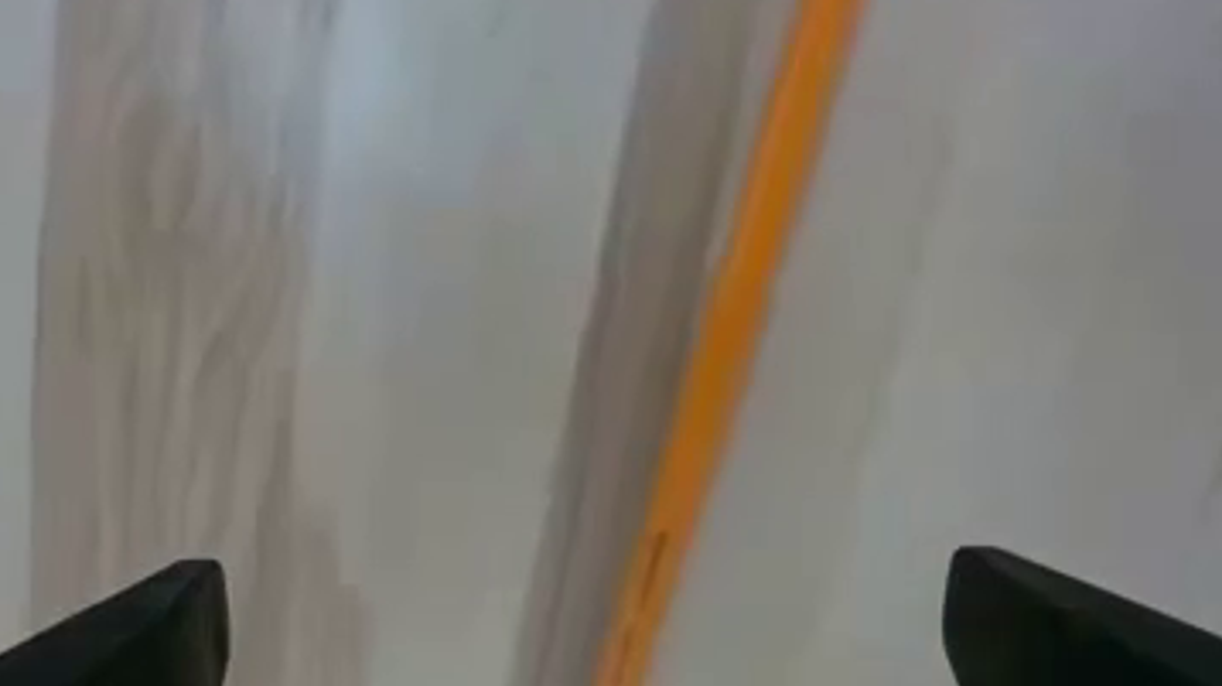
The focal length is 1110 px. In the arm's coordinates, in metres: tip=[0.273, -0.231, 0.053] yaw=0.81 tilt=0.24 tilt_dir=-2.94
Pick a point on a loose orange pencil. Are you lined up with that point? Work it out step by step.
Loose orange pencil: pixel (725, 336)
Going straight down, the gripper lands at: (625, 454)
Offset right in the picture ≈ 0.014 m
Offset up in the picture ≈ 0.019 m
Picture right, in the arm's axes = (cos(yaw), sin(yaw)) = (cos(0.81), sin(0.81)) = (0.689, 0.724)
Picture up, in the arm's axes = (-sin(yaw), cos(yaw)) = (-0.724, 0.689)
Move = offset right · picture right + offset up · picture up = 0.014 · (0.689, 0.724) + 0.019 · (-0.724, 0.689) = (-0.004, 0.023) m
Goal = tip + move = (0.273, -0.231) + (-0.004, 0.023) = (0.269, -0.208) m
Length of the move = √((-0.004)² + 0.023²) = 0.023 m
Lined up (within 0.02 m)? 0.023 ≥ 0.02, so no
